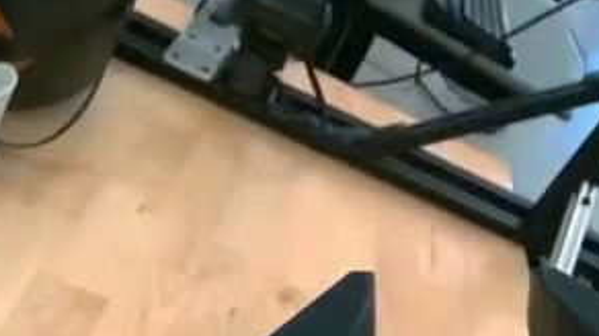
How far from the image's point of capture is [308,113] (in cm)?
71.7

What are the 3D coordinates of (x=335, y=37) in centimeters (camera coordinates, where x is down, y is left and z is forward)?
(-20.0, -5.8, 102.6)

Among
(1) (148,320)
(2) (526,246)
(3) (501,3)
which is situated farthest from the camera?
(3) (501,3)

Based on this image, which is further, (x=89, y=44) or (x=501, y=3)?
(x=501, y=3)

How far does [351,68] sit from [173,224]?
0.577 m

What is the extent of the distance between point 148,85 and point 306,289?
266 millimetres

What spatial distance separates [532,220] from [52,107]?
1.630 feet

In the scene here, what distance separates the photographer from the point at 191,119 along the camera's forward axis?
0.656 metres

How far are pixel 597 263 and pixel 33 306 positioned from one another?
23.61 inches

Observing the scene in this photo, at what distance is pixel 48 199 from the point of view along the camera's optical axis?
1.650 ft

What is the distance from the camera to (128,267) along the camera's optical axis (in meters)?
0.484

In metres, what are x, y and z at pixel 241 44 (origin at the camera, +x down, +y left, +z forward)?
(-0.126, 0.057, 0.688)

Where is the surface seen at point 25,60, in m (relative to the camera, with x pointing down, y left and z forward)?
(-0.078, 0.196, 0.511)

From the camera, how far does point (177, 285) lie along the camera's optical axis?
489 mm

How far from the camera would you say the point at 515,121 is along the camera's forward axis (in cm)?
65.5

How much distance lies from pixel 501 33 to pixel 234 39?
1.479 feet

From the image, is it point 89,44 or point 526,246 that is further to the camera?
point 526,246

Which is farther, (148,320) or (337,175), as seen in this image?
(337,175)

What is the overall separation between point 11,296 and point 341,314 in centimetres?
39.1

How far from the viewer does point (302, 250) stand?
57.4cm

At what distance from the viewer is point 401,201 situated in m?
0.699

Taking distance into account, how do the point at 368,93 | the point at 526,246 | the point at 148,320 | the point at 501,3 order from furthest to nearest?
the point at 501,3 > the point at 368,93 > the point at 526,246 > the point at 148,320

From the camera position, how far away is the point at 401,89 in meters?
0.960
